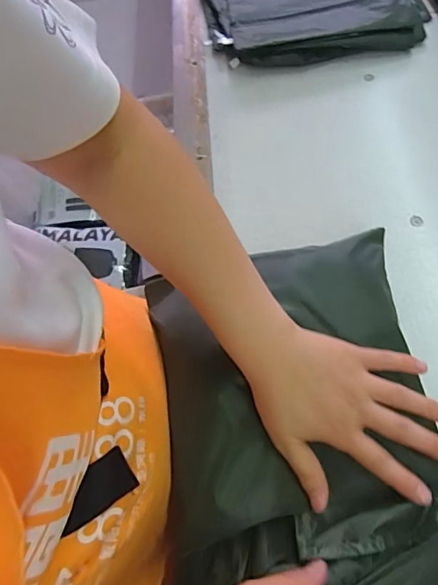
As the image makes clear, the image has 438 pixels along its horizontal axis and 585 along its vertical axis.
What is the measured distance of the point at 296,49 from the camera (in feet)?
1.903

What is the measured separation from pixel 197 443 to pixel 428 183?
0.390m

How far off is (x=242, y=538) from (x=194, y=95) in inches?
20.96

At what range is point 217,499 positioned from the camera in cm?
33.6

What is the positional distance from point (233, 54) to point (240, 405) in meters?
0.491

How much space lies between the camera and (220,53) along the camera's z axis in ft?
2.059

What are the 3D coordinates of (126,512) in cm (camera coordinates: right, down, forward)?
(-5.9, 15.0, 36.2)

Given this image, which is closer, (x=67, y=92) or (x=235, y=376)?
(x=67, y=92)

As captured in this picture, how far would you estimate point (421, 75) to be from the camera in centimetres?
54.4

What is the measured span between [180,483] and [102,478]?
0.188 ft

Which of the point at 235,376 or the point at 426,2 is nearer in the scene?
the point at 235,376

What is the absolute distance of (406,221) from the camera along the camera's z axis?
48.6 centimetres

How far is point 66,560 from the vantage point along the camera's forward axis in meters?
0.331

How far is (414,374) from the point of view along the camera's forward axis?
0.359 m

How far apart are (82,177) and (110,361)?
14.6cm

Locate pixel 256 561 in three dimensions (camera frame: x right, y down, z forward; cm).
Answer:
(3.3, 18.1, 34.1)

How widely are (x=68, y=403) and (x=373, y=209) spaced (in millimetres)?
384

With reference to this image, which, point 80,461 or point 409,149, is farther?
point 409,149

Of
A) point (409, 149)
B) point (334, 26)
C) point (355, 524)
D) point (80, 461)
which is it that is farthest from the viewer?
point (334, 26)

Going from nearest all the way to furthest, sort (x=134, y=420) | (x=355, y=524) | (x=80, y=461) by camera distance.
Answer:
(x=80, y=461)
(x=355, y=524)
(x=134, y=420)

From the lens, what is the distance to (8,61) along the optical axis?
0.206 metres

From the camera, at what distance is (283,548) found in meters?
0.344

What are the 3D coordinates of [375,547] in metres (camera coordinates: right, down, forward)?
(0.114, 0.174, 0.325)
